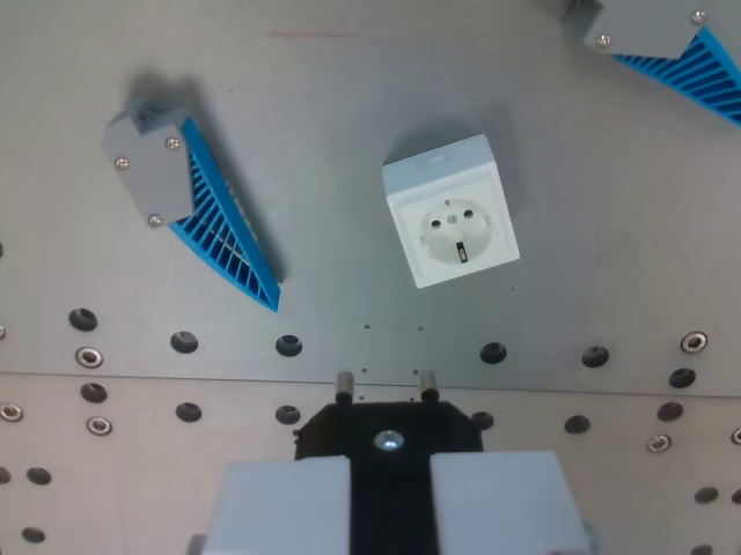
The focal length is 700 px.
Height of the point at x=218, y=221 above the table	1.2 in
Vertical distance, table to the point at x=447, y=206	1.5 in
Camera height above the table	15.5 in
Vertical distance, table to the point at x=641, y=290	0.0 in
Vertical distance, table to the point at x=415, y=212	2.0 in
